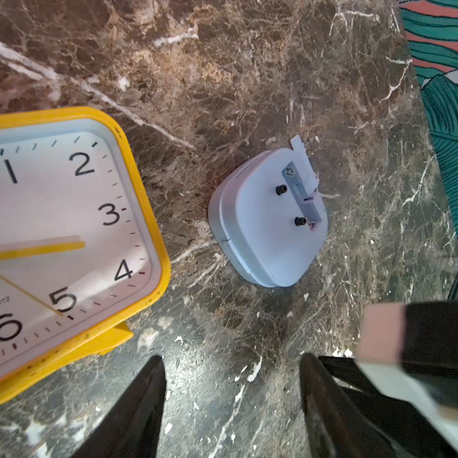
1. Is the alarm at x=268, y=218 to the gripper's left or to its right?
I'm going with right.
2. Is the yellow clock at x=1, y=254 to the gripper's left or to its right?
I'm going with left.
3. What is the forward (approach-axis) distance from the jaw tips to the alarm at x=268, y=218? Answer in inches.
4.3 in more.
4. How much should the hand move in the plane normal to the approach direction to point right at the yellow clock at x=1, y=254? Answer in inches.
The gripper should go 3.9 in to the left and 1.0 in up.
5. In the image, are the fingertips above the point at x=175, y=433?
Yes.
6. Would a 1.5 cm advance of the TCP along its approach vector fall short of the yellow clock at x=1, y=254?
Yes.
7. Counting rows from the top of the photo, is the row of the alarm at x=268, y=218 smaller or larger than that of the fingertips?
The row number is smaller for the alarm at x=268, y=218.
